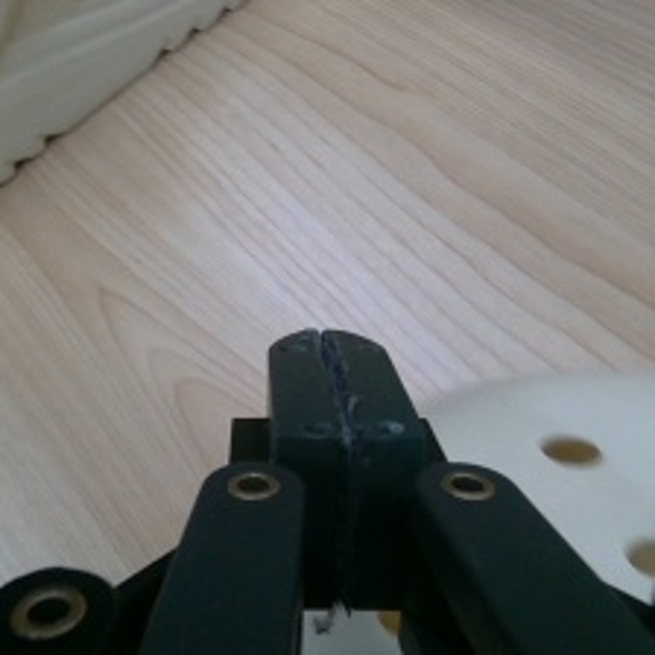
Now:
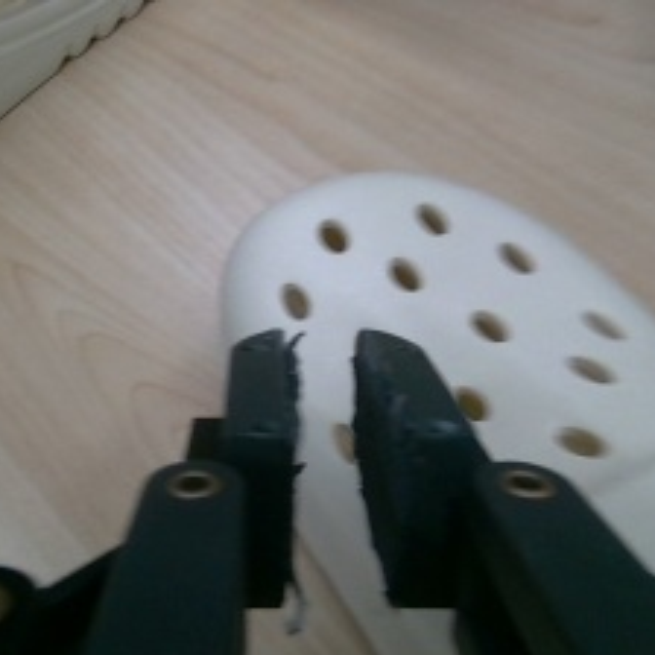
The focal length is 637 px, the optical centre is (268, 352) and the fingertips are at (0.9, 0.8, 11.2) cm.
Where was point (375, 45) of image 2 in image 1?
[525, 56]
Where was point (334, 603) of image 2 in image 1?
out of view
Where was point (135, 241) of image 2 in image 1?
[242, 273]
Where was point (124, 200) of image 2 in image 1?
[228, 223]
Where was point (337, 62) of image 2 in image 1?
[479, 74]
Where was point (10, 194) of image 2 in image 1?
[96, 207]
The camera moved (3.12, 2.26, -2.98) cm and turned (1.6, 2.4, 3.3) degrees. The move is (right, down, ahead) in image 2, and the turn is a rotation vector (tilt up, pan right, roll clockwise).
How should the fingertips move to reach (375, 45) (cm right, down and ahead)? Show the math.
In image 1: (525, 56)
Lens distortion: small
Corrected for the turn = (525, 56) rotated by (-1.6, -2.4, -3.3) degrees = (475, 69)
Parallax in x = 475 - 375 = 100 px
Pixels from centre = 475 - 268 = 207 px
Depth = (focal length * move right - pixels from centre * move ahead) / parallax = (637 * 3.12 - 207 * (-2.98)) / 100 = (1987.44 - (-616.86)) / 100 = 2604.3 / 100 = 26.0 cm
Right of the camera = (x - centre x) * depth / focal length = (375 - 268) * 26.0 / 637 = 4.4 cm
Down from the camera = (y - centre y) * depth / focal length = (45 - 352) * 26.0 / 637 = -12.5 cm
From the fingertips = (right, down, depth) - fingertips = (4.4, -12.5, 26.0) - (0.9, 0.8, 11.2) = (3.5, -13.3, 14.8) cm
Between the fingers? no
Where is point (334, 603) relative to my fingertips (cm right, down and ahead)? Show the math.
In image 1: out of view, so can't triangulate
Estimated depth ≈ 18.0 cm
Right of the camera = (x - centre x) * depth / focal length = (334 - 268) * 18.0 / 637 = 1.9 cm
Down from the camera = (y - centre y) * depth / focal length = (603 - 352) * 18.0 / 637 = 7.1 cm
From the fingertips = (right, down, depth) - fingertips = (1.9, 7.1, 18.0) - (0.9, 0.8, 11.2) = (1.0, 6.3, 6.8) cm
Between the fingers? no
